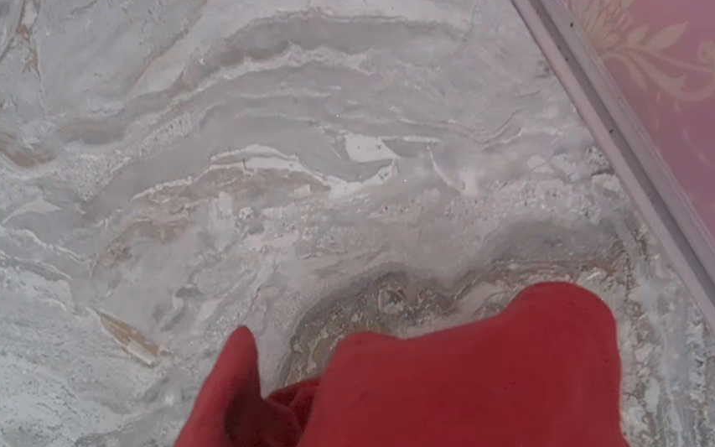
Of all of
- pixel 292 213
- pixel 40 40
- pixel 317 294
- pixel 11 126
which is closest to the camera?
pixel 317 294

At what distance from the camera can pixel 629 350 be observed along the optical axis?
0.32 meters

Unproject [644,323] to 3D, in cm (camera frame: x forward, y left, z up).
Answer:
(32.6, -16.5, -5.6)

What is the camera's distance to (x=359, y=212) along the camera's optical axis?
0.36 m

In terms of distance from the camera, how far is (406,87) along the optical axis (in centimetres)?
40.5

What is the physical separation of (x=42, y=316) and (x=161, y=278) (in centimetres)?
7.7

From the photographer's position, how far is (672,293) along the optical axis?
333 millimetres

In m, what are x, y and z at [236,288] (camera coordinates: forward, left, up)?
(0.345, 0.075, -0.040)

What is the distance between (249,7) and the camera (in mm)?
443

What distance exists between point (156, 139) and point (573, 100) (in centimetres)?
28.3

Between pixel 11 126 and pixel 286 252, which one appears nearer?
pixel 286 252

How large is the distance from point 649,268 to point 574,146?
87mm

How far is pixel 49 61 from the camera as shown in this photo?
429mm

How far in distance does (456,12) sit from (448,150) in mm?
109

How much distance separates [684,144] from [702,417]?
0.601ft

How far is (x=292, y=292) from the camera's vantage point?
0.34m

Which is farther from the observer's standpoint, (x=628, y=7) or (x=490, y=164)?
(x=628, y=7)

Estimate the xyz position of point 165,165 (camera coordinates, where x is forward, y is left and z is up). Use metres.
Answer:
(0.387, 0.130, 0.034)

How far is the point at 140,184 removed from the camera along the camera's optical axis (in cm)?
38.0

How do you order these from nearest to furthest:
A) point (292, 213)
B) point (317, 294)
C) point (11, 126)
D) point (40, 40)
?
point (317, 294), point (292, 213), point (11, 126), point (40, 40)

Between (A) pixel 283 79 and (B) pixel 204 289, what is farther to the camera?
(A) pixel 283 79

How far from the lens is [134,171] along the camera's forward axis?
0.39 meters

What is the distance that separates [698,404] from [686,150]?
0.17 metres
